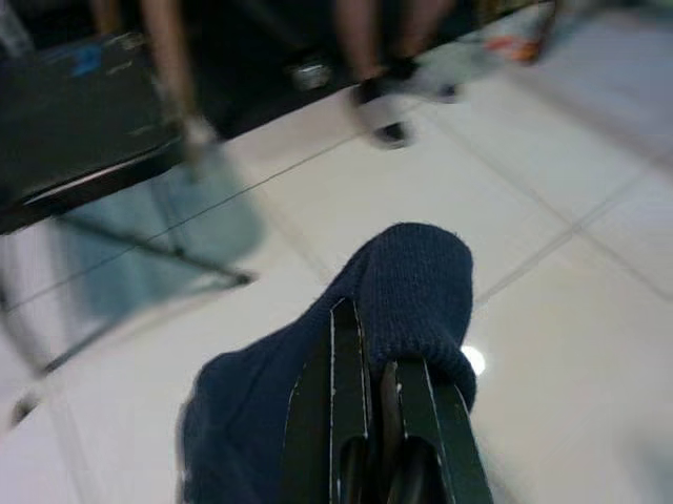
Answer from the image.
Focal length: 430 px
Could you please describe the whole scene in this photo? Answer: A dark gripper holds a piece of navy fabric above a pale, shiny tiled floor. In the blurry background there is a black piece of furniture with thin metal legs on the left, and a person's lower legs and shoes near the top.
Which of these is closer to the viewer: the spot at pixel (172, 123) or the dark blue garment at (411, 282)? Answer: The nearer one is the dark blue garment at (411, 282).
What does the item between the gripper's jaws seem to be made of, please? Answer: It seems to be made of a soft, knitted or woven fabric.
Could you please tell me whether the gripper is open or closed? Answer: The gripper is closed on the item it is holding.
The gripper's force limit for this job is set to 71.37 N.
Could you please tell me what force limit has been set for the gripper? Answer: The gripper's force limit is set to 71.37 N.
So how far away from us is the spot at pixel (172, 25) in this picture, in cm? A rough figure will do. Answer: Roughly 86 cm.
